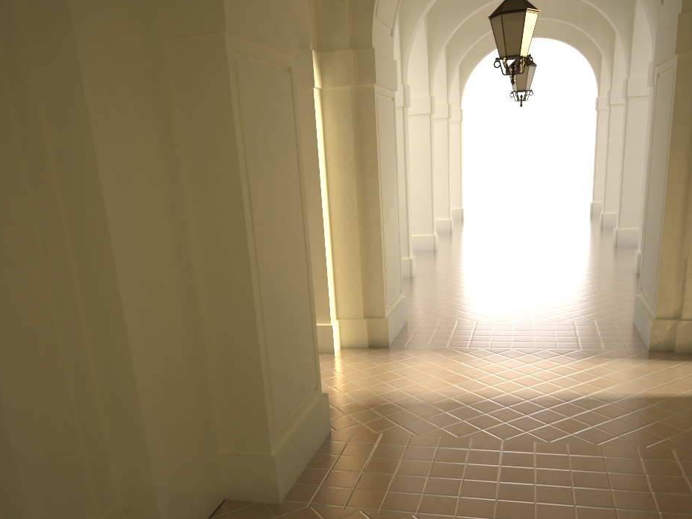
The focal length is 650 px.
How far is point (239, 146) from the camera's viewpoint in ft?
15.8

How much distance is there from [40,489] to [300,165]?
138 inches

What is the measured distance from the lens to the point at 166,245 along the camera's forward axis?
182 inches

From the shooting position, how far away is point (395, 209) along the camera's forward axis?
10.2 m

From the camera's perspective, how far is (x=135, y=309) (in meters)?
4.21

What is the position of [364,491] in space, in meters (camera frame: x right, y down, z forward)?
(0.16, 1.96, 5.26)

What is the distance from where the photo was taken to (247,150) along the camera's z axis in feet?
16.2

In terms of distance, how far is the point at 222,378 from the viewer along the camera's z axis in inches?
202

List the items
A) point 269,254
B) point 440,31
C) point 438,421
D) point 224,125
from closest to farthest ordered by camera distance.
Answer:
1. point 224,125
2. point 269,254
3. point 438,421
4. point 440,31

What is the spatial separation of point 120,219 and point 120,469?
1.71m

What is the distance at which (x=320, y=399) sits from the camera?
20.7 ft

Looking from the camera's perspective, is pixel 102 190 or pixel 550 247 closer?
pixel 102 190

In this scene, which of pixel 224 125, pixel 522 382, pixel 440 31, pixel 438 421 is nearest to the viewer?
pixel 224 125

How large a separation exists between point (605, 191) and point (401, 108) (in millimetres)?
9391

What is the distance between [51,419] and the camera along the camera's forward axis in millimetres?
3856

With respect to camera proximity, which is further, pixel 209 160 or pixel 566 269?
pixel 566 269

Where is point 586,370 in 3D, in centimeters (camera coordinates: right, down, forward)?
(296, 137, 786)

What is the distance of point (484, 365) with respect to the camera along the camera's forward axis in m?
8.32

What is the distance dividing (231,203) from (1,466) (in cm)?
233

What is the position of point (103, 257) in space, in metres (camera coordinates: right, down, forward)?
(-1.50, -0.01, 4.05)

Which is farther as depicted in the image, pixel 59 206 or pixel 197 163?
pixel 197 163

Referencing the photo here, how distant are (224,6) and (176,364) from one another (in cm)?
244

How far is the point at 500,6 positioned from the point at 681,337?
183 inches
